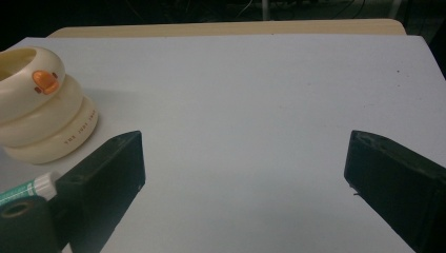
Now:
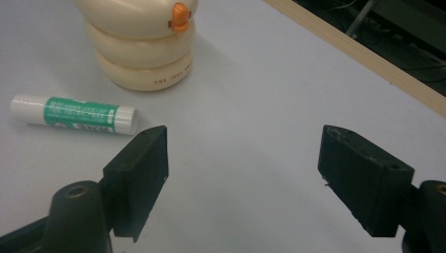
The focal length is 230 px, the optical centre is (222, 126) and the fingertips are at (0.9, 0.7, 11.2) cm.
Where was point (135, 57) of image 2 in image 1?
[31, 131]
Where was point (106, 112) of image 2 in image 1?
[25, 188]
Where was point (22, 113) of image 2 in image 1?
out of view
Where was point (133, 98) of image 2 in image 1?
[52, 167]
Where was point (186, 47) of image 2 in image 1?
[78, 101]
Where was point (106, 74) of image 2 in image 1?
[23, 161]
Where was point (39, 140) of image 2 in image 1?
out of view
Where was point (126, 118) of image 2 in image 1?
[45, 183]
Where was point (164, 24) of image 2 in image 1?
[34, 92]
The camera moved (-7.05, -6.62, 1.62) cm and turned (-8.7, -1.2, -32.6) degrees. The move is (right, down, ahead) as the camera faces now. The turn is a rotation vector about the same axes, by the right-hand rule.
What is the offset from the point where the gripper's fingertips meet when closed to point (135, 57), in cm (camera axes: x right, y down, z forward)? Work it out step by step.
In image 1: (31, 131)
Lens distortion: small
With the camera's turn undone = (31, 131) rotated by (8.7, 1.2, 32.6) degrees = (69, -8)
Shift in x = 69 − 135 = -66 px
Pixels from centre = 69 − 222 = -153 px
Depth = (focal length × move right − pixels from centre × move ahead) / shift = (230 × (-7.05) − (-153) × 1.62) / (-66) = (-1621.5 − (-247.86)) / (-66) = -1373.64 / (-66) = 20.8 cm
Right of the camera = (x − centre x) × depth / focal length = (135 − 222) × 20.8 / 230 = -7.9 cm
Down from the camera = (y − centre y) × depth / focal length = (57 − 126) × 20.8 / 230 = -6.2 cm
Offset = (right, down, depth) − fingertips = (-7.9, -6.2, 20.8) − (0.9, 0.7, 11.2) = (-8.8, -6.9, 9.6) cm
Between the fingers? no
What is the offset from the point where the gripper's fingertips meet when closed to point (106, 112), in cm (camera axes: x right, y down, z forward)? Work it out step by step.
In image 1: (25, 188)
Lens distortion: small
With the camera's turn undone = (25, 188) rotated by (8.7, 1.2, 32.6) degrees = (39, 41)
Shift in y = 41 − 112 = -71 px
Pixels from centre = 41 − 126 = -85 px
Depth = (focal length × move down − pixels from centre × move ahead) / shift = (230 × (-6.62) − (-85) × 1.62) / (-71) = (-1522.6 − (-137.7)) / (-71) = -1384.9 / (-71) = 19.5 cm
Right of the camera = (x − centre x) × depth / focal length = (106 − 222) × 19.5 / 230 = -9.8 cm
Down from the camera = (y − centre y) × depth / focal length = (112 − 126) × 19.5 / 230 = -1.2 cm
Offset = (right, down, depth) − fingertips = (-9.8, -1.2, 19.5) − (0.9, 0.7, 11.2) = (-10.7, -1.9, 8.3) cm
Between the fingers? no
